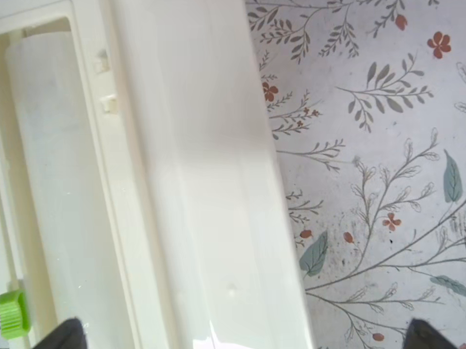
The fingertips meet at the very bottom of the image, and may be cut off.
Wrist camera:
The open cream-white plastic dispenser box at (x=196, y=172): lateral and vertical shift needed to align the TCP?
left: 2.7 cm, up: 0.3 cm
Which way is the glossy translucent wrap roll at (x=50, y=172) from the fingertips, left or right, and how far?
left: 11.4 cm
What is the projected distance from the fingertips to the open cream-white plastic dispenser box at (x=196, y=172) along the approach direction?
8.9 cm
